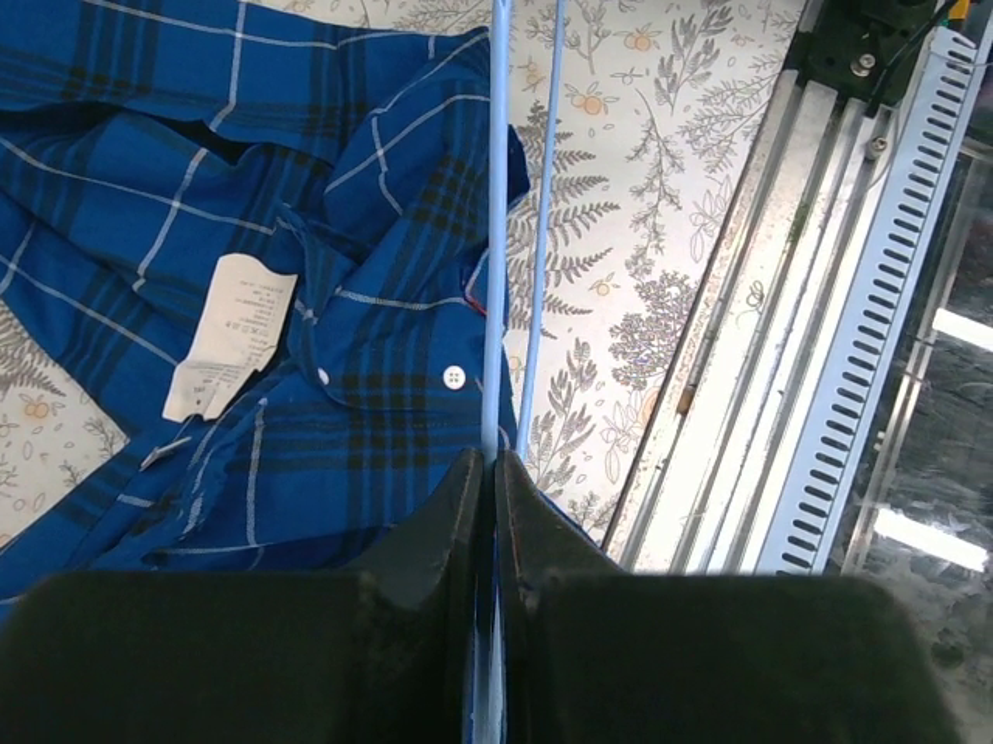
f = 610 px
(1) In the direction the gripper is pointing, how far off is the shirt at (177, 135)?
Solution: 222 mm along the approach axis.
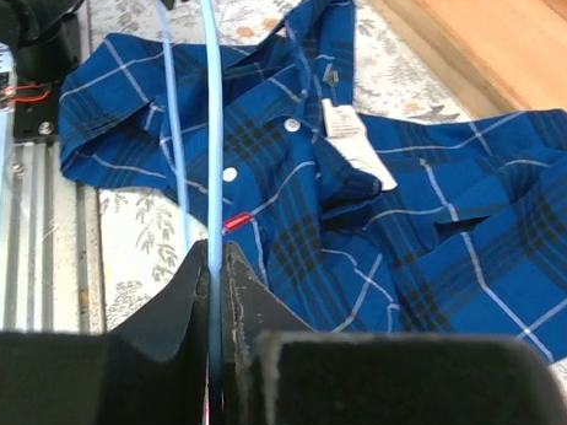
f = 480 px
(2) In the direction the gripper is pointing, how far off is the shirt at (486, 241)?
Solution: 133 mm along the approach axis.
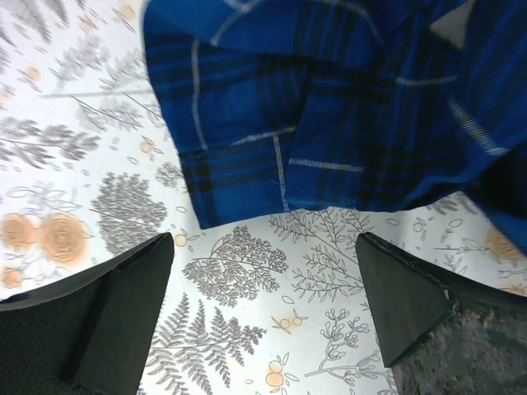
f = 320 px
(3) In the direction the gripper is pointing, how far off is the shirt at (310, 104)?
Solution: 84 mm along the approach axis.
